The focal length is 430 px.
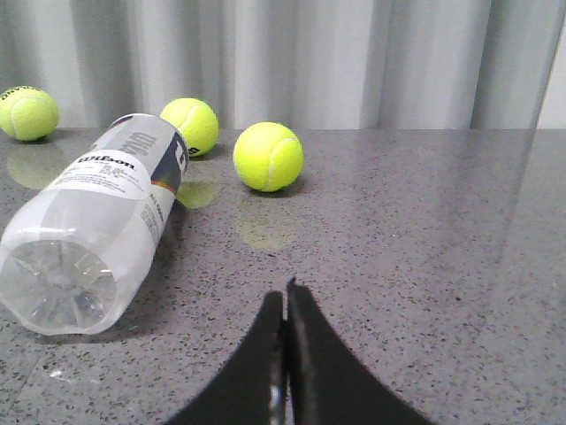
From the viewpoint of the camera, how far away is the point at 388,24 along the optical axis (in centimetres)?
61.9

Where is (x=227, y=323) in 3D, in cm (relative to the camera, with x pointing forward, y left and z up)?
(25.0, 3.0, -6.9)

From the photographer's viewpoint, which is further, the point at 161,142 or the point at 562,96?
the point at 562,96

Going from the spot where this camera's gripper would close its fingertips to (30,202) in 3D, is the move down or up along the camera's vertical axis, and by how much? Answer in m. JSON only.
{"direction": "up", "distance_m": 0.032}

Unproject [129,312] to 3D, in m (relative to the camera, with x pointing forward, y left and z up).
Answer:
(0.257, 0.088, -0.064)

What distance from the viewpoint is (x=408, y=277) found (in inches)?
11.77

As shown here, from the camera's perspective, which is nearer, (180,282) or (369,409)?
(369,409)

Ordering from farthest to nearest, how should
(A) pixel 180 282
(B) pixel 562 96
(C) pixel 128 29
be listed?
(B) pixel 562 96
(C) pixel 128 29
(A) pixel 180 282

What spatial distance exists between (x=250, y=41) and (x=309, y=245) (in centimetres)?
37.2

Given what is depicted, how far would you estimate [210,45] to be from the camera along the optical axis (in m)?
0.621

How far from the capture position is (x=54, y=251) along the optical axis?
211mm

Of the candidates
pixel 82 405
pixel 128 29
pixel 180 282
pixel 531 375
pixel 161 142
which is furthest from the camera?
pixel 128 29

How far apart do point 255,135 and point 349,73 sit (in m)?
0.286

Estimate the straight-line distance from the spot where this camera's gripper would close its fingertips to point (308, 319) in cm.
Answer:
2.3

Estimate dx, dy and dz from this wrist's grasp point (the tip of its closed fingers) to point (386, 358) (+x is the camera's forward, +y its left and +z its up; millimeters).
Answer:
(113, -53, -50)

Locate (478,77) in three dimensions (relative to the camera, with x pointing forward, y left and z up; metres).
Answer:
(0.667, -0.302, 0.189)

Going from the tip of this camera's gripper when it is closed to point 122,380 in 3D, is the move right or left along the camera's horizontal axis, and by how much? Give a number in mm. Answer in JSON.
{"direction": "left", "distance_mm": 78}

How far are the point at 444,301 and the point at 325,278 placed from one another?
7.6 centimetres

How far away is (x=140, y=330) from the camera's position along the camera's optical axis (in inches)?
9.53

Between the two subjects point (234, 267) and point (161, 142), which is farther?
point (161, 142)

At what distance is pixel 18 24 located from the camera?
0.578 meters

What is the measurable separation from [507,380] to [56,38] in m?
0.621

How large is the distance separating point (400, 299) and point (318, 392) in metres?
0.222

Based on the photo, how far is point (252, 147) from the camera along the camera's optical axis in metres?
0.398

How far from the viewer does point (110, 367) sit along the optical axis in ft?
0.714

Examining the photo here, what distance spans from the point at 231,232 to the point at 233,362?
10.65 inches

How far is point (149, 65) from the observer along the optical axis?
0.610 meters
